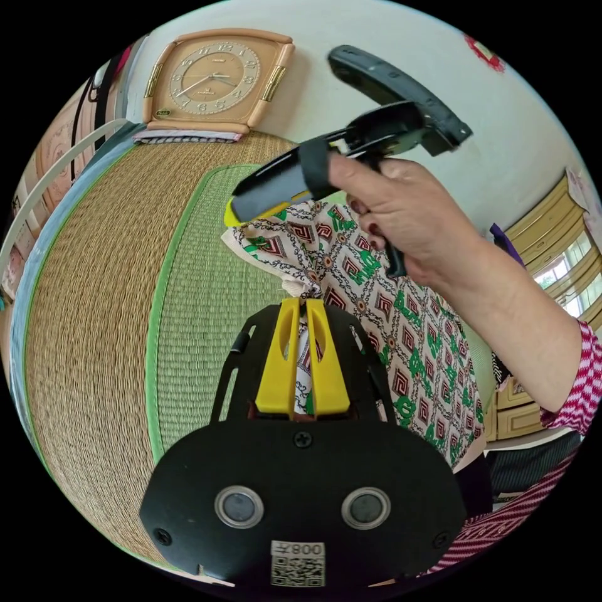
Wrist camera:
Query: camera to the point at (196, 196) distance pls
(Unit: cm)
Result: about 22.6 centimetres
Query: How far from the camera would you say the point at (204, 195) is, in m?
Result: about 0.233 metres
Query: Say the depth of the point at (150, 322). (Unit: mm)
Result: about 146 millimetres
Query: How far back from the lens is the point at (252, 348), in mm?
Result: about 84 millimetres
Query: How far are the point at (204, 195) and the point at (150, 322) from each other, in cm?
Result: about 22.0 centimetres
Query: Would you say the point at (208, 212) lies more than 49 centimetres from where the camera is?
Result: no
